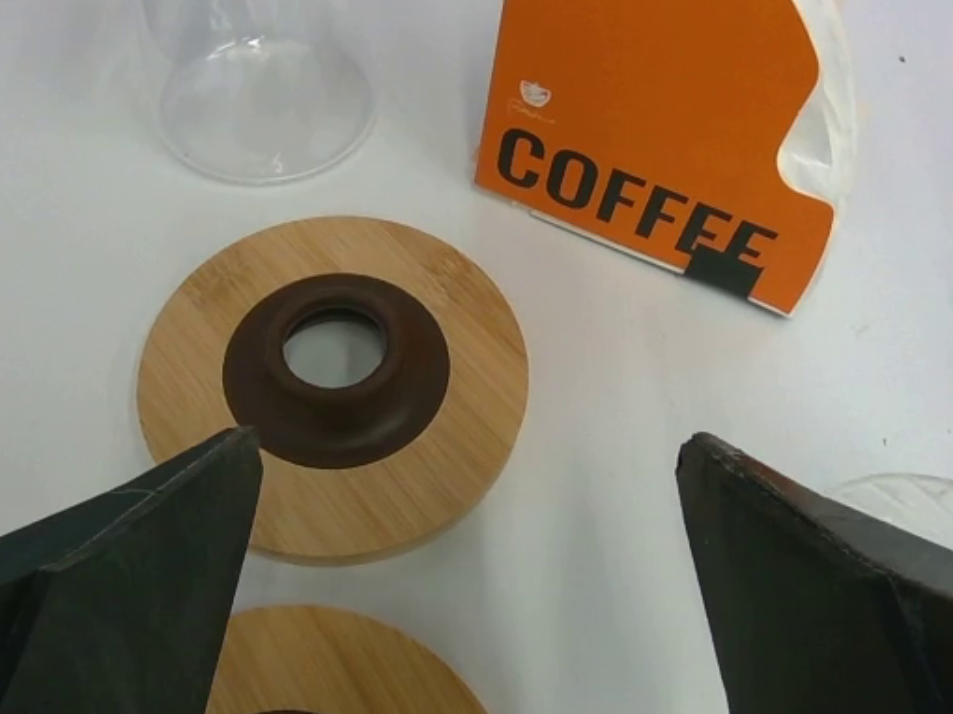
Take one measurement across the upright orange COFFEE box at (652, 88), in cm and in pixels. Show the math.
Real size ≈ 11.7 cm
Endpoints: (493, 63), (857, 122)
Apparent size = √((857 − 493)² + (122 − 63)²) = 369 px
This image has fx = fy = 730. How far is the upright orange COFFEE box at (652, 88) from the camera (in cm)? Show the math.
Depth = focal length × real size ÷ apparent size = 730 × 11.7 ÷ 369 = 23.1 cm
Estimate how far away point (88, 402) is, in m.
0.230
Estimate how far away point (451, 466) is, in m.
0.212
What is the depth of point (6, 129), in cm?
28.8
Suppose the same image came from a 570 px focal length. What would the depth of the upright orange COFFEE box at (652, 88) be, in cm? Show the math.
Depth = focal length × real size ÷ apparent size = 570 × 11.7 ÷ 369 = 18.1 cm
